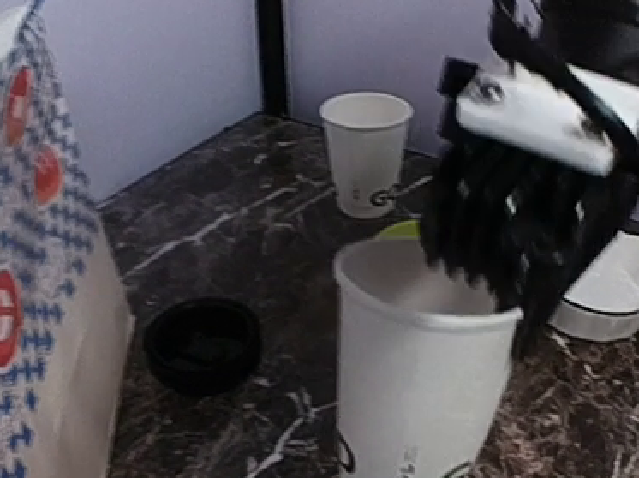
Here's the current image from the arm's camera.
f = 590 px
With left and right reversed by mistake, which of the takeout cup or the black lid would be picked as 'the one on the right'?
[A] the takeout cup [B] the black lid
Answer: B
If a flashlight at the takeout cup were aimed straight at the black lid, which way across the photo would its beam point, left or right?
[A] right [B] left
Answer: B
